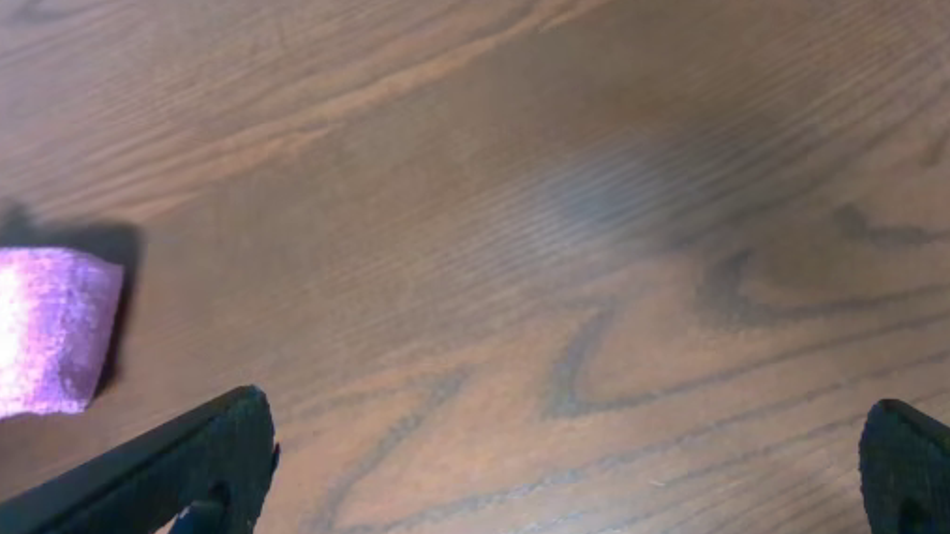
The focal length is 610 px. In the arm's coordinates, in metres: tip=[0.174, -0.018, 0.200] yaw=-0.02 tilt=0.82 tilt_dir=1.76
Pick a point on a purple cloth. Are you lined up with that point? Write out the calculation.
Purple cloth: pixel (45, 293)
Going straight down, the gripper lands at: (664, 448)
Offset right in the image: about -0.342 m
Offset up in the image: about 0.080 m
Image right, in the arm's axes = (cos(yaw), sin(yaw)) = (cos(-0.02), sin(-0.02)) = (1.000, -0.020)
Image up, in the arm's axes = (-sin(yaw), cos(yaw)) = (0.020, 1.000)
Move = offset right * image right + offset up * image up = -0.342 * (1.000, -0.020) + 0.080 * (0.020, 1.000) = (-0.340, 0.087) m
Target = tip + move = (0.174, -0.018) + (-0.340, 0.087) = (-0.166, 0.069) m
Length of the move = sqrt((-0.340)^2 + 0.087^2) = 0.351 m
Lined up (within 0.02 m)? 0.351 >= 0.02, so no
